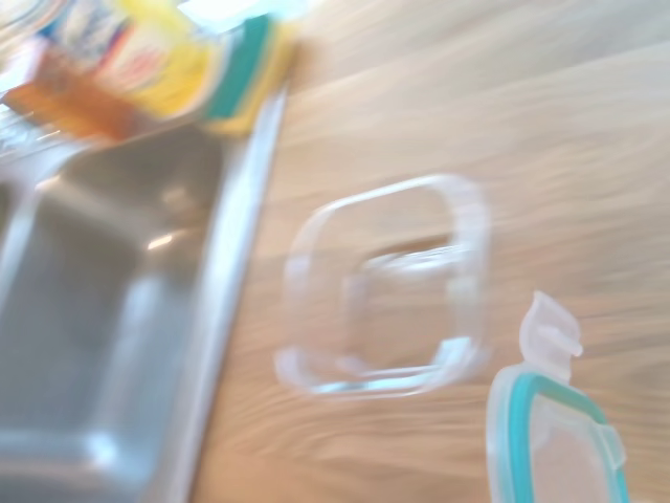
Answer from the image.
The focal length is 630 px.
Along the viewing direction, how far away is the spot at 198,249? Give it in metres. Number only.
0.561

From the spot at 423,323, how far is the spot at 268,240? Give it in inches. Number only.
6.4

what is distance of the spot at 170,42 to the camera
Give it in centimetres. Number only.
56.3

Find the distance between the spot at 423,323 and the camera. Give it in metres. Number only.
0.403

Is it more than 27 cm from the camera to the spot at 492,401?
yes

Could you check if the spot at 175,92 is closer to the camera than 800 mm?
yes

